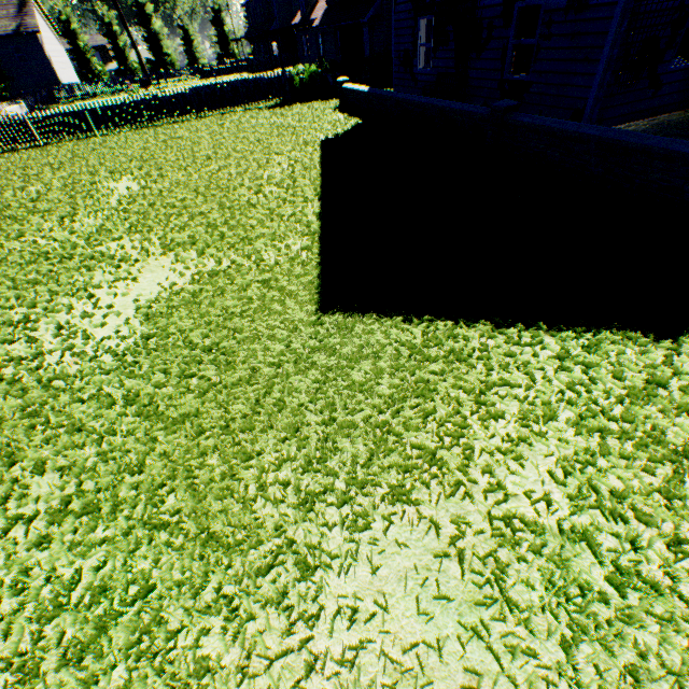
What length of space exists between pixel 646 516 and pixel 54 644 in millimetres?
3693

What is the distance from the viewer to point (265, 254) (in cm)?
550

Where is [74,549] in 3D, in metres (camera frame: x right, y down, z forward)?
(-1.94, 1.47, 2.48)

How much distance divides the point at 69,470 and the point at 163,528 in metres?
1.12

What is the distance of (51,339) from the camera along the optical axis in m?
4.45

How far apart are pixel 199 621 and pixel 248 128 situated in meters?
15.8

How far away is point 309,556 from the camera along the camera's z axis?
229cm

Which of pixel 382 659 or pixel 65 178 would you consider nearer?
pixel 382 659

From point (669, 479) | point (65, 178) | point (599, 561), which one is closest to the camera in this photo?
point (599, 561)

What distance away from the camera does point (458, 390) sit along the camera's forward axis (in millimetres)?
3107

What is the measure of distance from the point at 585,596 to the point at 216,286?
492 centimetres

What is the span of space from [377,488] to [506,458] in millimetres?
1008

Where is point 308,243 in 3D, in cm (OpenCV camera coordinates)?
(-59, -165, 563)

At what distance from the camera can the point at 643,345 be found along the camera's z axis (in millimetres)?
3307

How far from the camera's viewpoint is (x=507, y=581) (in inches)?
81.7

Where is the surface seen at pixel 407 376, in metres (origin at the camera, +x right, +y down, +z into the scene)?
(0.61, 0.31, 3.36)

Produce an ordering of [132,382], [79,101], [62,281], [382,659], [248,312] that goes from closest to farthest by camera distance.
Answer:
[382,659] < [132,382] < [248,312] < [62,281] < [79,101]

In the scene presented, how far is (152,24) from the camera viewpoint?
54.6m

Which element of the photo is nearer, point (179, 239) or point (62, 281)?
point (62, 281)

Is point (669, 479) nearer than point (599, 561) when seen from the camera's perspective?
No

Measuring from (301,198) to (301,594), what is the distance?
22.4ft

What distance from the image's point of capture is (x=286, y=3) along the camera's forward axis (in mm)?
39125

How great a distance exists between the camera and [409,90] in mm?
14453
